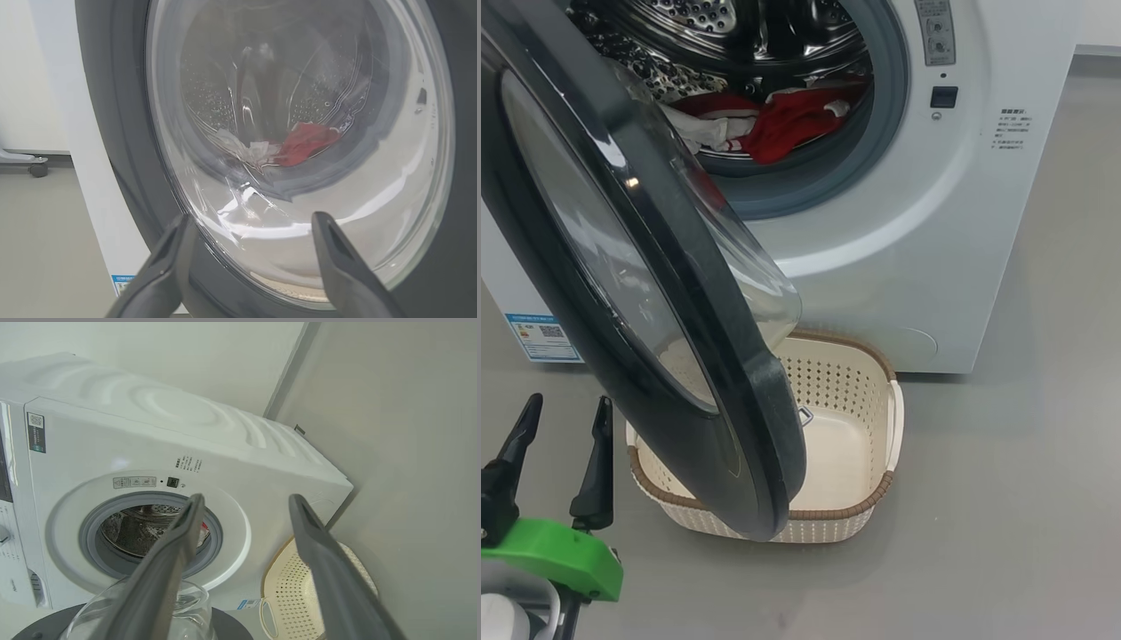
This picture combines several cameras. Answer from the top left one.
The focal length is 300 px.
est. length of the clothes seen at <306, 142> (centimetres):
8.8
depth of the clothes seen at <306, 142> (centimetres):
44.0
